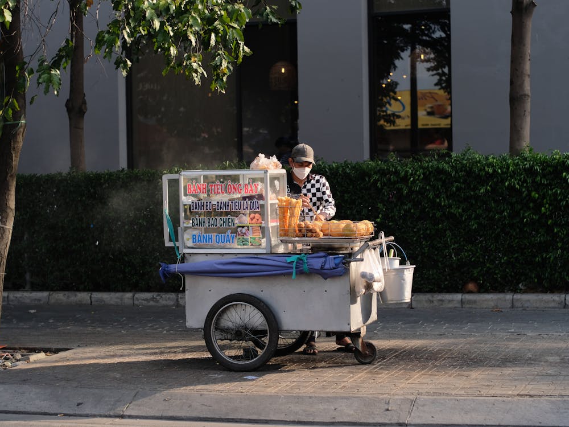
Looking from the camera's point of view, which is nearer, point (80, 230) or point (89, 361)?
point (89, 361)

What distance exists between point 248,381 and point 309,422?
109 centimetres

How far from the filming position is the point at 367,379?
672 cm

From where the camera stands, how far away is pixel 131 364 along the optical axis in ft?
25.0

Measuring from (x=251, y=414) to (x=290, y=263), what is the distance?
1419 mm

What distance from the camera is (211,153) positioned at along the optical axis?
15.1 metres

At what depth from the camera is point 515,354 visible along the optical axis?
7.59 meters

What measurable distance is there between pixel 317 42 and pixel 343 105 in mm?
1174

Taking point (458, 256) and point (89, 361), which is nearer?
point (89, 361)

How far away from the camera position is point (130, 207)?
11.8 m

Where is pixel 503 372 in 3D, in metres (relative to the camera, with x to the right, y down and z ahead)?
(1.83, 1.33, 6.84)

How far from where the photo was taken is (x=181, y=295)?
11475mm

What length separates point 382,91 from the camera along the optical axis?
14.1 m

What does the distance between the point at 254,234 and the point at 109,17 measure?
27.8 ft

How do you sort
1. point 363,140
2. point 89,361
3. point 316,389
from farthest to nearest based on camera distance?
point 363,140, point 89,361, point 316,389

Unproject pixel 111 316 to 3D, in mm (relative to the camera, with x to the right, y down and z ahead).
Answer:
(-2302, 1364, 10852)

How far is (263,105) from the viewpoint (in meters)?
14.9

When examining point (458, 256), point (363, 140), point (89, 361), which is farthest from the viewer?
point (363, 140)

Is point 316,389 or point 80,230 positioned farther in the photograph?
point 80,230

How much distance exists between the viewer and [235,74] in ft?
49.3

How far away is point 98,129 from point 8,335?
6285 mm

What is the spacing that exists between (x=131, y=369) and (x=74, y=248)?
516 cm

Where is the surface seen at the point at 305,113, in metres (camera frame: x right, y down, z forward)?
(0.36, -1.71, 13.99)
